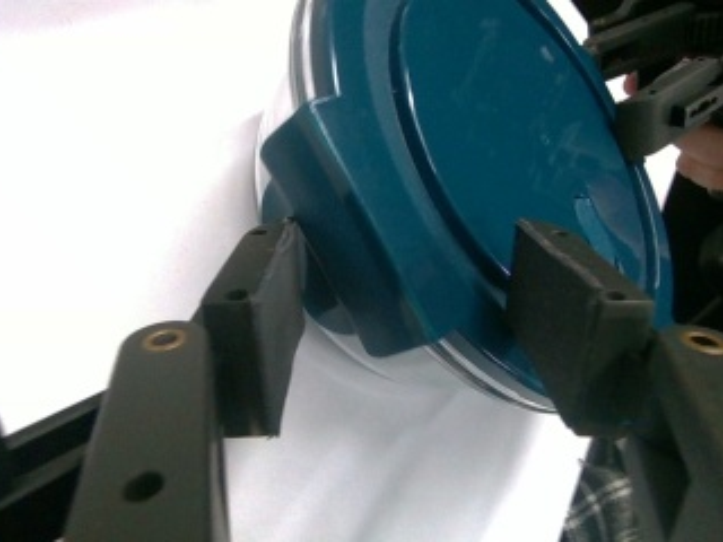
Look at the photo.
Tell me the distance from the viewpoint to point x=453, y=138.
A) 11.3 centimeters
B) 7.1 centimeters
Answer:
A) 11.3 centimeters
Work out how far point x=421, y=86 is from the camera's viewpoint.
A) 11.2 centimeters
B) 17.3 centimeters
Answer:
A) 11.2 centimeters
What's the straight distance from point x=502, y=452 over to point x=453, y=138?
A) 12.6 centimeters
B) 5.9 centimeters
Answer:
A) 12.6 centimeters
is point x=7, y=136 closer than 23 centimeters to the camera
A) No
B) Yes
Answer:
B) Yes
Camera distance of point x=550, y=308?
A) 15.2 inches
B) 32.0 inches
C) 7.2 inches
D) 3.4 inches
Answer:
D) 3.4 inches
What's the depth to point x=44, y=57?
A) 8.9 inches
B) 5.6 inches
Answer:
B) 5.6 inches
